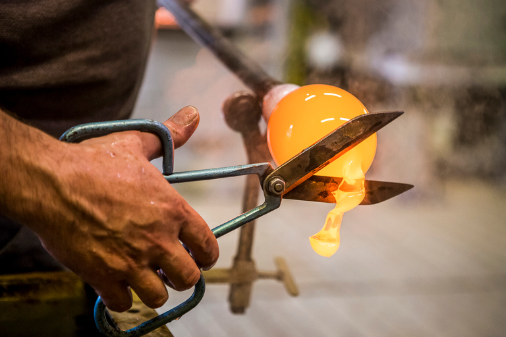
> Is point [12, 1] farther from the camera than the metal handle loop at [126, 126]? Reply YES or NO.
YES
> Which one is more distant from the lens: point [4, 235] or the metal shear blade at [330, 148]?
point [4, 235]
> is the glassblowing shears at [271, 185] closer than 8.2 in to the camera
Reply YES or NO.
NO
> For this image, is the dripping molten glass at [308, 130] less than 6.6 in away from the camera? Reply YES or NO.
NO
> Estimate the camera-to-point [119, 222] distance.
~10.7 in
